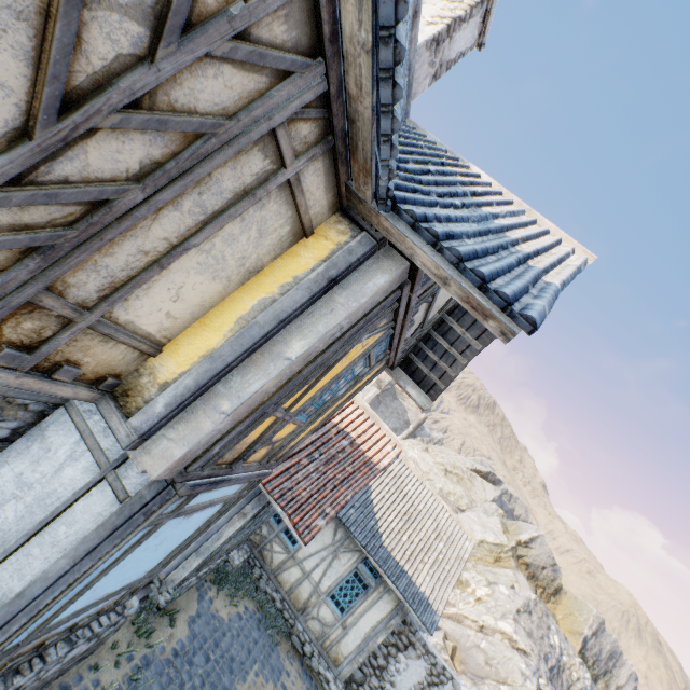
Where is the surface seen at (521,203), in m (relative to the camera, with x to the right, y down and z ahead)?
(2.90, -2.33, 5.67)

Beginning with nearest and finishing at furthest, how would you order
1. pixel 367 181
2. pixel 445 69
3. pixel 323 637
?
pixel 367 181
pixel 445 69
pixel 323 637

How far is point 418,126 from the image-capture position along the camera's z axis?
6.31m

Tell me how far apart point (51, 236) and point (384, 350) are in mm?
4477

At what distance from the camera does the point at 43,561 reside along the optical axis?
3238 mm

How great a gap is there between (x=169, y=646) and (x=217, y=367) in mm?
7453

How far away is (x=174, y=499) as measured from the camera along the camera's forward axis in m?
3.33

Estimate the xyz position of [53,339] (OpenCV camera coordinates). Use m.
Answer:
(-1.93, -0.04, 2.29)

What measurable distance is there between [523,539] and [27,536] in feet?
118

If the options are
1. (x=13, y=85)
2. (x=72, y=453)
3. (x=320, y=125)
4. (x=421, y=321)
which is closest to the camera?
(x=13, y=85)

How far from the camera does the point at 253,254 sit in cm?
308

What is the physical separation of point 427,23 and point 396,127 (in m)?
5.47

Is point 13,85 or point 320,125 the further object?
point 320,125

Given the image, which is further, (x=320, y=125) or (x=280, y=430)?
(x=280, y=430)

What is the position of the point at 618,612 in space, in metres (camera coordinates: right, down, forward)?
(47.98, 47.03, 60.56)

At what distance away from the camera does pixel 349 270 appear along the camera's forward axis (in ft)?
10.8

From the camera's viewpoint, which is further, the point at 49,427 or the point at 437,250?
the point at 49,427

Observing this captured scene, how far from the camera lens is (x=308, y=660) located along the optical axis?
10469 millimetres

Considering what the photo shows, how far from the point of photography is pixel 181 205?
7.33 feet

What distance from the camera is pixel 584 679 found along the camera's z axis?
21.8 m

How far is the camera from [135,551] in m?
3.89

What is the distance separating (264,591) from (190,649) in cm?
415

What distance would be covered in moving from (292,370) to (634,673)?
4156 centimetres
